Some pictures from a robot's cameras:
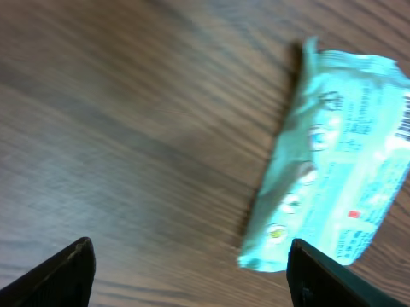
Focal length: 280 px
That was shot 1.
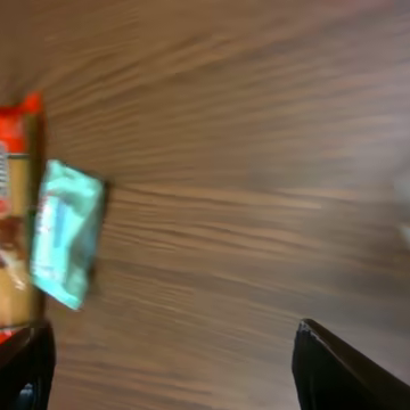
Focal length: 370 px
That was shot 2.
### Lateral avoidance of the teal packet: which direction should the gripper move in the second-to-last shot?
left

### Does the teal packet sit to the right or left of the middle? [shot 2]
left

